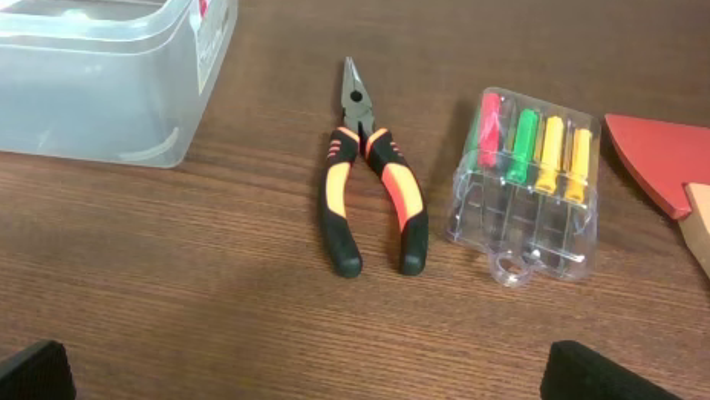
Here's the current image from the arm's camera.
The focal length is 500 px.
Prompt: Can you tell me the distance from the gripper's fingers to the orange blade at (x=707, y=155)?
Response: 30.9 cm.

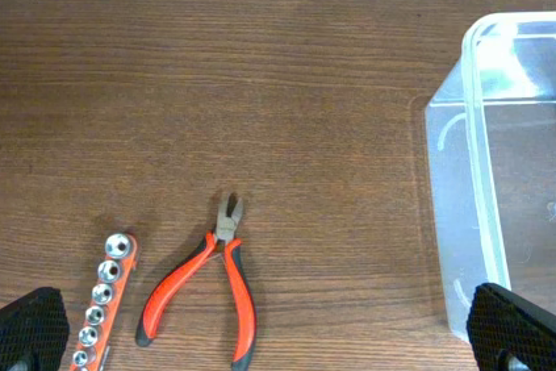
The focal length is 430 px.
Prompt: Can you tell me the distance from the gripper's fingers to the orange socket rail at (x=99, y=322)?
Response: 20.9 cm.

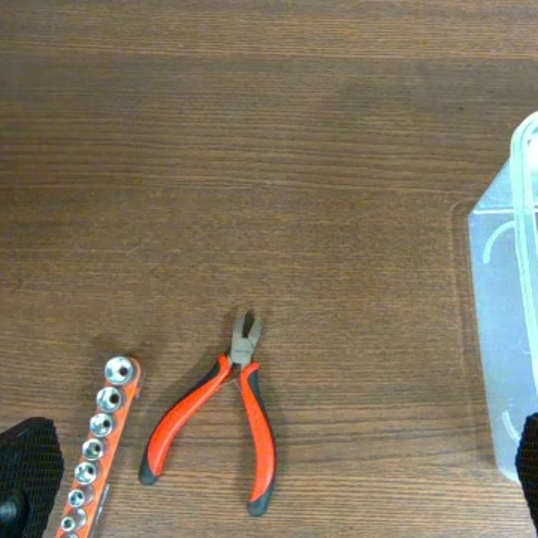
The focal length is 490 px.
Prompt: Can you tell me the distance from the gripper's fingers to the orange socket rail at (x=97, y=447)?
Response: 21.1 cm.

